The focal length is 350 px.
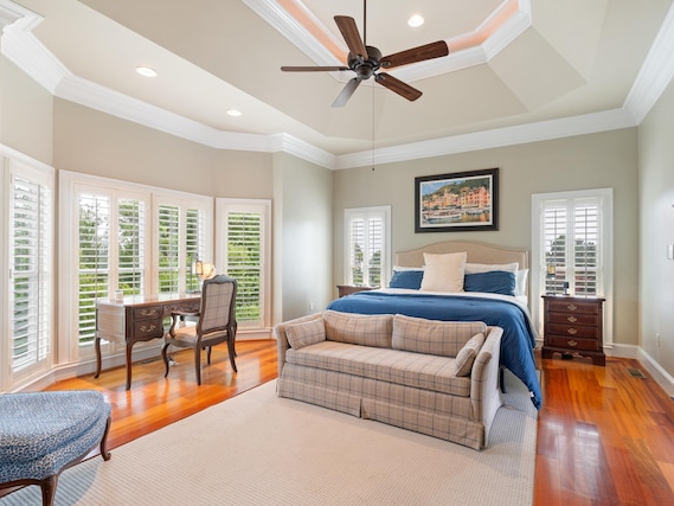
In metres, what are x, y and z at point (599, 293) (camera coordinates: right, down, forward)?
(3.37, 0.52, 4.41)

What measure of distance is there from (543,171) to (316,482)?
15.5 ft

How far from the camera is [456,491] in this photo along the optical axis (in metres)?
1.91

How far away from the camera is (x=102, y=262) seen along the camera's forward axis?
13.2 ft

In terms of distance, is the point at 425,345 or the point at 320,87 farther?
the point at 320,87

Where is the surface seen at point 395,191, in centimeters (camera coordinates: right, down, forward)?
(98, -104, 590)

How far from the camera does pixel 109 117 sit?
4086 mm

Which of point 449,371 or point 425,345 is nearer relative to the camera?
point 449,371

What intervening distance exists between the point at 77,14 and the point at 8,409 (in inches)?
108

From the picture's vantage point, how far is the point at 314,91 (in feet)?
14.4

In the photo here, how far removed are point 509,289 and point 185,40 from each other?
4322 mm

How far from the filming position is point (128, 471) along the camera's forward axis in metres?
2.17

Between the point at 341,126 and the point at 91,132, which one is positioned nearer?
the point at 91,132

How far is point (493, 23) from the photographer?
3438mm

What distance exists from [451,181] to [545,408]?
345 cm

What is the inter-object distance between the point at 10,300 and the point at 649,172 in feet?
20.8

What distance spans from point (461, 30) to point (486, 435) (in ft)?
12.3

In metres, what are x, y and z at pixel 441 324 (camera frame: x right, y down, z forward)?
(0.89, 0.60, 2.96)

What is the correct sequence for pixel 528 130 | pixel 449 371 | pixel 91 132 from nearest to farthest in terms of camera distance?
1. pixel 449 371
2. pixel 91 132
3. pixel 528 130

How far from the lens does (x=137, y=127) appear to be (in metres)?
4.36

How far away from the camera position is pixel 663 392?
125 inches

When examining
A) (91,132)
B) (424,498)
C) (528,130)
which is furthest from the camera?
(528,130)

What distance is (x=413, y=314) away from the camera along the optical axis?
342 cm
